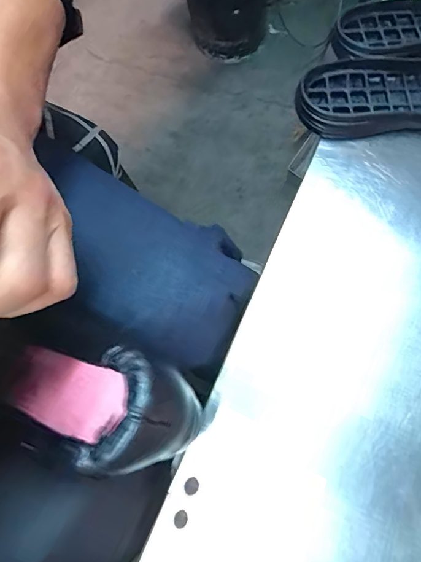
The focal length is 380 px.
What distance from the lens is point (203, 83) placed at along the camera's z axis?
140.8cm

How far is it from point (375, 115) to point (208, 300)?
236mm

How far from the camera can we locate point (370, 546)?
26.7 centimetres

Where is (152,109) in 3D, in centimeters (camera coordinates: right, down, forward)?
(-20.3, -63.2, 134.4)

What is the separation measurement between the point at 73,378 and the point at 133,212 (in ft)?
0.495

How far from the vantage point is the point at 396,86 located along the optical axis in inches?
14.01

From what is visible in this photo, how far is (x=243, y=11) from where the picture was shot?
48.50 inches

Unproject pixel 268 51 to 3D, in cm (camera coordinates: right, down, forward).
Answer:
(23.7, -95.0, 142.8)

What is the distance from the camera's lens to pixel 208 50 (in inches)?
52.96

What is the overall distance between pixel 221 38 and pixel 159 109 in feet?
1.085

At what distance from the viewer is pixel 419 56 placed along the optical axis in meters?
0.339

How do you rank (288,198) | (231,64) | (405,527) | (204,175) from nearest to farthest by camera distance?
(405,527) → (288,198) → (204,175) → (231,64)

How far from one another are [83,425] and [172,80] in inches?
57.94

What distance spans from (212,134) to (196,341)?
108.4 cm

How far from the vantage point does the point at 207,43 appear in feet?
4.303

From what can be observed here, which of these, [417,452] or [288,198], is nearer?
[417,452]

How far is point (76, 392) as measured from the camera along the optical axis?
0.236 meters

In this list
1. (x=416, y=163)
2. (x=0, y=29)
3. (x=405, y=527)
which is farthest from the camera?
(x=416, y=163)

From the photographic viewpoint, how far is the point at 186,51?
147.9 cm

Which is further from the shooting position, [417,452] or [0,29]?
[417,452]

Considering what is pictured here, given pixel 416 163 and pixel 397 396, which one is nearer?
pixel 397 396

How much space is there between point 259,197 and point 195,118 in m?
0.364

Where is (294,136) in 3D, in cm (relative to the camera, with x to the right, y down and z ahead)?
(28.9, -50.0, 121.3)
